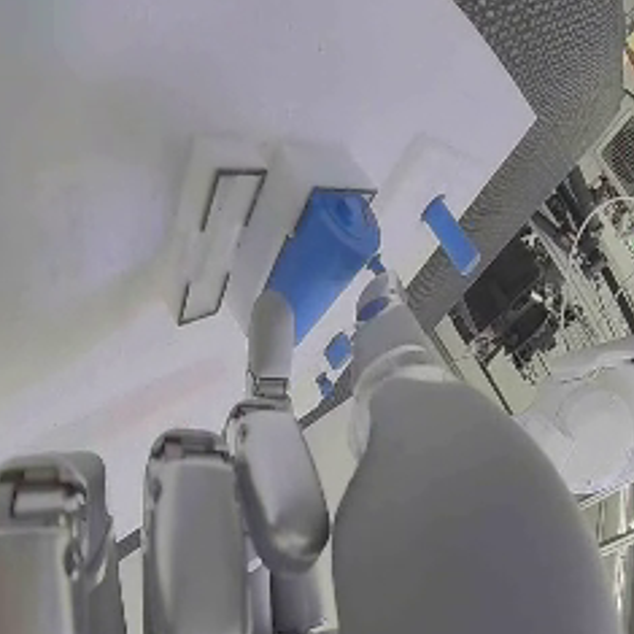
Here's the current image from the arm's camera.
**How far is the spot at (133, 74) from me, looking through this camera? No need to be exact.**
8 cm

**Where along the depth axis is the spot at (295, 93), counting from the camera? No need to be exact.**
11 cm

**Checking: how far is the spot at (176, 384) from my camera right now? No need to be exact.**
18 cm

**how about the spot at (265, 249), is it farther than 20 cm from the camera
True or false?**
False

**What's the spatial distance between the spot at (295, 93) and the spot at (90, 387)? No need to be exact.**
12 cm

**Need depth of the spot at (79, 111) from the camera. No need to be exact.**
7 cm

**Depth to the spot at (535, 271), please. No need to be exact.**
156 cm

